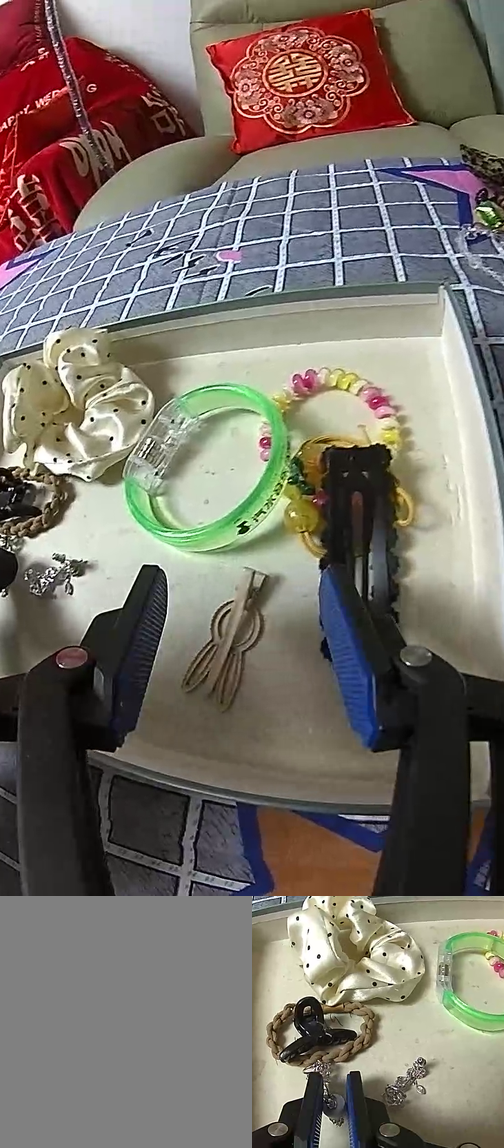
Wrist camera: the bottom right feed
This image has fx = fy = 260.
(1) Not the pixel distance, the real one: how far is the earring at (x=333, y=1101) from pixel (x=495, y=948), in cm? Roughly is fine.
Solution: Close to 16 centimetres.
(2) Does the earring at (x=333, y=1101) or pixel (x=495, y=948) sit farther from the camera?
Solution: Pixel (x=495, y=948), by depth.
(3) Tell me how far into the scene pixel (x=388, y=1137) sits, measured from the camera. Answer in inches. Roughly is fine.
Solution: Roughly 3 inches.
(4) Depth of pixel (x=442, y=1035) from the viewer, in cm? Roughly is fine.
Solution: Pixel (x=442, y=1035) sits about 16 centimetres away.
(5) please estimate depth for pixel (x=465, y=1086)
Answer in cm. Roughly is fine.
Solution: Around 14 centimetres.
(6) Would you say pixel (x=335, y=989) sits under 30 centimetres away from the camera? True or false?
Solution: true
